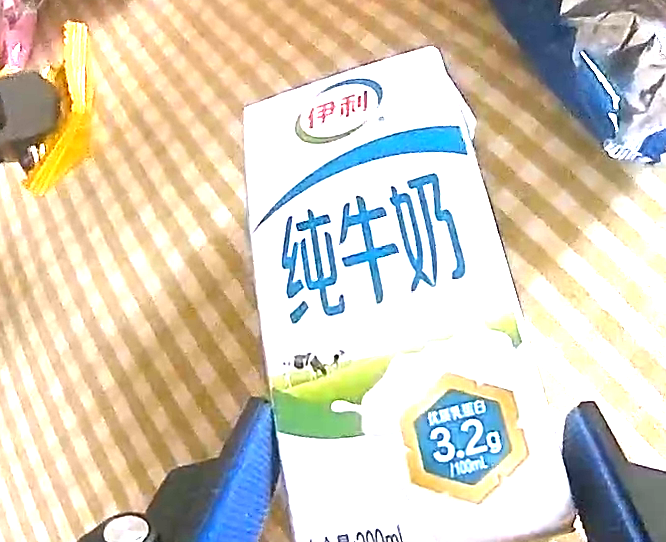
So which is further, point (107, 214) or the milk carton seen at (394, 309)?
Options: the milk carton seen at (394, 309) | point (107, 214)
point (107, 214)
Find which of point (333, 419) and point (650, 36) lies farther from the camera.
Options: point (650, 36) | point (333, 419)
point (650, 36)
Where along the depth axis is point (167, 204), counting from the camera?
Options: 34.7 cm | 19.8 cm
19.8 cm
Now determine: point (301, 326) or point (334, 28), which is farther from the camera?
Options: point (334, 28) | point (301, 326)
point (334, 28)
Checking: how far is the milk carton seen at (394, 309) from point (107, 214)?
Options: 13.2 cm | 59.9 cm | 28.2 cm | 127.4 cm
13.2 cm
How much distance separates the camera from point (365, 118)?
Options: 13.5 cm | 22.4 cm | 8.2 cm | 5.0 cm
13.5 cm
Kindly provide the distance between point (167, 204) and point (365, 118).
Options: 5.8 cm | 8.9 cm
8.9 cm
